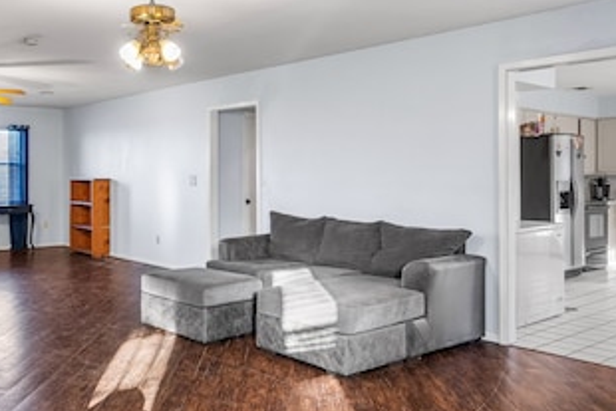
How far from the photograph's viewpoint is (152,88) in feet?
27.3

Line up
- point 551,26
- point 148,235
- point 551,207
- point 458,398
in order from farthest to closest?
point 148,235
point 551,207
point 551,26
point 458,398

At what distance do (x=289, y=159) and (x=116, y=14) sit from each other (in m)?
2.80

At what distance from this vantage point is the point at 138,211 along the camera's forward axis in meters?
9.00

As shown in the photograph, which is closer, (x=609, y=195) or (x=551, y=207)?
(x=551, y=207)

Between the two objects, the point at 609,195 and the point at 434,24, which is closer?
the point at 434,24

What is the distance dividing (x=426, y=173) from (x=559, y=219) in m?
2.50

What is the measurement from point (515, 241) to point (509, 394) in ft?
4.60

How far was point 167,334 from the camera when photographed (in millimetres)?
5167

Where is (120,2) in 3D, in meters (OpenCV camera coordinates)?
(-1.24, -1.35, 4.09)

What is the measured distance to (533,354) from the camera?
5144 millimetres

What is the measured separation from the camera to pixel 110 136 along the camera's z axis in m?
9.49

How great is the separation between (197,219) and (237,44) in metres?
3.01

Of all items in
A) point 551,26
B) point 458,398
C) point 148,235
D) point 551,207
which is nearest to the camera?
point 458,398

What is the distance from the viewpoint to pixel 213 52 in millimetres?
5953

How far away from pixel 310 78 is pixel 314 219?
1406mm

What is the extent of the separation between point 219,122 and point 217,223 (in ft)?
4.21

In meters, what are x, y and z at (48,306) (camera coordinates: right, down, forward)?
(-2.50, 0.98, 6.00)

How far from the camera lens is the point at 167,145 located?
8434 mm

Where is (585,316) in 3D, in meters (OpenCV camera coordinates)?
(2.38, 0.96, 6.46)

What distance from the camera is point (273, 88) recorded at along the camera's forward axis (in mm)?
6917

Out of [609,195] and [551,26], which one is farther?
[609,195]

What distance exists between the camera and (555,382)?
4.50 m
